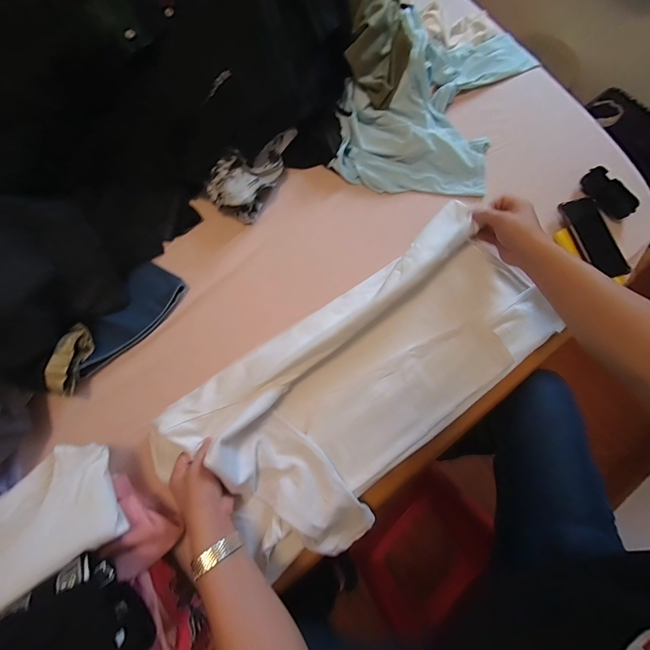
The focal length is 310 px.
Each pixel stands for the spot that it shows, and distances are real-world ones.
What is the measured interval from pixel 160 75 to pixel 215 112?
86 millimetres

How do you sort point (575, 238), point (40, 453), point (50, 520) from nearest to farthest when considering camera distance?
point (50, 520), point (40, 453), point (575, 238)

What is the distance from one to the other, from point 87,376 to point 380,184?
637 mm

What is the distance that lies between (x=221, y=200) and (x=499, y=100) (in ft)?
1.958

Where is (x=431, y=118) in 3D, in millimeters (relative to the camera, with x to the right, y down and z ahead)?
(212, -410, 616)

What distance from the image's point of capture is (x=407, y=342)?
53.5cm

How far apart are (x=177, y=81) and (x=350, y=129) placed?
30.3 centimetres

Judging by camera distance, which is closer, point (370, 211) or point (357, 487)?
point (357, 487)

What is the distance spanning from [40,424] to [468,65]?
3.435 feet

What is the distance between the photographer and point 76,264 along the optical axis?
499 millimetres

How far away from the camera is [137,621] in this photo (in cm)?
34.9

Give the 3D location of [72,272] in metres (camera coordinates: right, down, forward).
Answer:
(-0.404, -0.084, 0.498)

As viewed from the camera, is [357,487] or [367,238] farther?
[367,238]

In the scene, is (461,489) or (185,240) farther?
(461,489)

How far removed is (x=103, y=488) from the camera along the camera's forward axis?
1.384 feet

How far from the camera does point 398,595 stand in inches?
27.86

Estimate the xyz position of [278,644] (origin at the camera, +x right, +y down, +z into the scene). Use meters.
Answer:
(-0.051, 0.348, 0.338)

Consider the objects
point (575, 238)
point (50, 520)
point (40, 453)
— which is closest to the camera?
point (50, 520)

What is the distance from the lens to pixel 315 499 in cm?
47.4

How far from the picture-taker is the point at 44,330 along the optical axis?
0.486 m

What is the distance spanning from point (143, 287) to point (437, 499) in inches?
32.50

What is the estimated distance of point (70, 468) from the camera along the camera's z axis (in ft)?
1.385

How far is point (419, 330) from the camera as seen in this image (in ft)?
1.793
